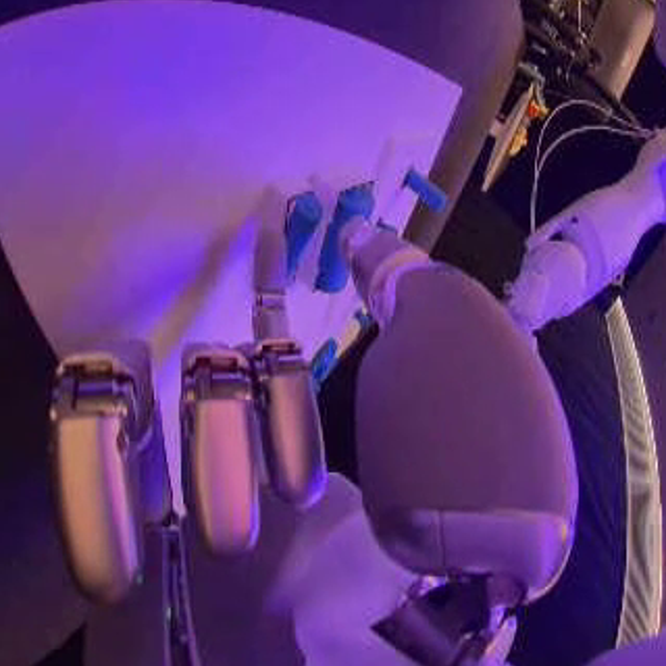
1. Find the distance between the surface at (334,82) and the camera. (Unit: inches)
4.6 inches
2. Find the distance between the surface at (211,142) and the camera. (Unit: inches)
3.5 inches
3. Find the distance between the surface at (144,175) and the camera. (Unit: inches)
2.9 inches
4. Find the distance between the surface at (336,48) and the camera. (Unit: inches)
4.1 inches
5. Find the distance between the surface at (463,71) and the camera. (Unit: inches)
9.3 inches
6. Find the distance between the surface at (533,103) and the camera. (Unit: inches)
44.3 inches
